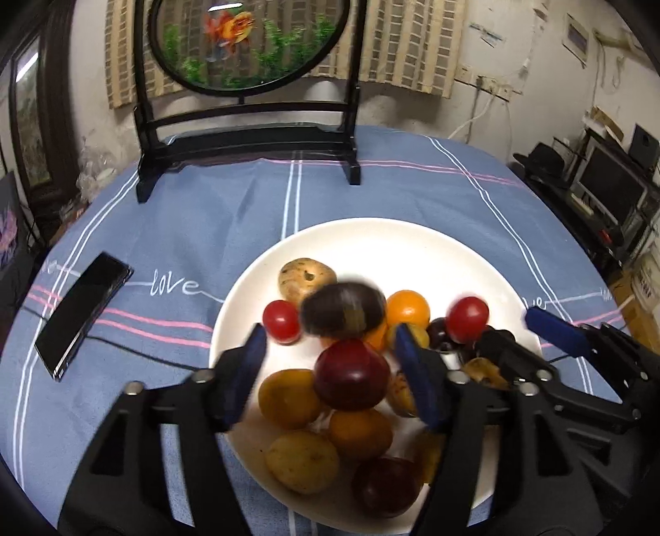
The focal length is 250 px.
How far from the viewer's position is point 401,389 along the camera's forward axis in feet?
0.448

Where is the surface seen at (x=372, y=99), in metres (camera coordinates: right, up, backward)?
(0.173, 0.654, -0.861)

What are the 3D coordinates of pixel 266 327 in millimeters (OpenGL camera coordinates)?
(-43, -45, -166)

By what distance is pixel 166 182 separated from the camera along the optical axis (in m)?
0.338

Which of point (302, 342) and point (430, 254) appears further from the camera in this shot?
point (430, 254)

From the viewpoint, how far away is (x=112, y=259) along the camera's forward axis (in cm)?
21.1

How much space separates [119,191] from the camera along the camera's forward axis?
0.996ft

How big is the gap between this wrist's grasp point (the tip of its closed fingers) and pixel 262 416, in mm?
75

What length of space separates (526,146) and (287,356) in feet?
4.908

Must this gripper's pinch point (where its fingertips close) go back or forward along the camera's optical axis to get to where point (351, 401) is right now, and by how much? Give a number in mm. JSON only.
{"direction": "back", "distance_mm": 22}

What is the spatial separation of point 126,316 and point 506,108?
1458 millimetres

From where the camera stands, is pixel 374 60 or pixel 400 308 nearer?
pixel 400 308

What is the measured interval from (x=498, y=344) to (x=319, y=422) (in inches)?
4.54

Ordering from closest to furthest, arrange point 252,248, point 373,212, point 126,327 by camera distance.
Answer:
1. point 126,327
2. point 252,248
3. point 373,212

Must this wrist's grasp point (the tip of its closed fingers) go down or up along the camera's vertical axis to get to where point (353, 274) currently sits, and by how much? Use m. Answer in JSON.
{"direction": "up", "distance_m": 0.023}

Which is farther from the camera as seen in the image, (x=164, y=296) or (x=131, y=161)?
(x=131, y=161)

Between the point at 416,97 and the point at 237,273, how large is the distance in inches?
40.58

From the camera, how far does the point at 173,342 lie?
168mm

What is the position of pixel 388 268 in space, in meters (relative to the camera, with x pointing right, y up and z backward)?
(0.055, -0.006, -0.234)

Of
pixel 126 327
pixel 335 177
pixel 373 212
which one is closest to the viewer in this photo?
pixel 126 327

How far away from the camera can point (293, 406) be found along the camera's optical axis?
0.386 ft

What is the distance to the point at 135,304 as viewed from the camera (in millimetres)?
186

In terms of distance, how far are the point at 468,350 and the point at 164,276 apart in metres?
0.267

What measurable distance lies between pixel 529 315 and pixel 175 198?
41.6cm

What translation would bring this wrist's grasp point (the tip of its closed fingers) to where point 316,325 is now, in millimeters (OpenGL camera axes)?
(-7, 1, -3)

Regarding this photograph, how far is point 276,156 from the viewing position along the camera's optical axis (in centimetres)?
40.4

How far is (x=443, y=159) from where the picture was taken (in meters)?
0.434
